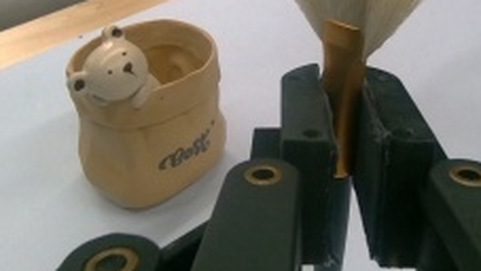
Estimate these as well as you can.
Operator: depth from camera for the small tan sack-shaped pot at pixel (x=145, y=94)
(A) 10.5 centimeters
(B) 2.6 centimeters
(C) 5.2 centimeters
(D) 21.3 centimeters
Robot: (D) 21.3 centimeters
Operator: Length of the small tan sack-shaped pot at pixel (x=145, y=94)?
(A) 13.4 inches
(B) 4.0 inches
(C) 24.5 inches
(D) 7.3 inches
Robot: (B) 4.0 inches
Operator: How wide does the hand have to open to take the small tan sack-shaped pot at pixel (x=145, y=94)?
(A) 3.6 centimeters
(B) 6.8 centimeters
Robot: (B) 6.8 centimeters
